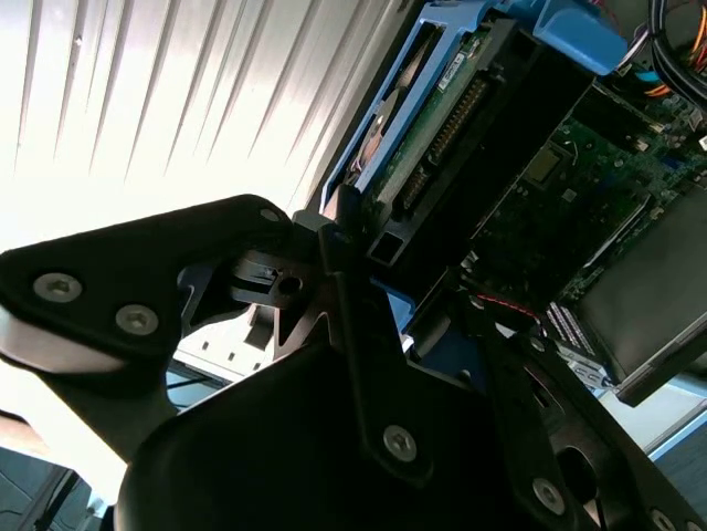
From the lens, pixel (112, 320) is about 6.8 cm away.
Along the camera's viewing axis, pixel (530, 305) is 38.4 cm out.
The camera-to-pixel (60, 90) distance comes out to 45.7 cm.
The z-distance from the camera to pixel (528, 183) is 45.9 cm.
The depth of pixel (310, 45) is 42.4 cm.
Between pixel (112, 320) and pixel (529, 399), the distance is 8.1 cm.
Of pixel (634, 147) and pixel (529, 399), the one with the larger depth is pixel (634, 147).
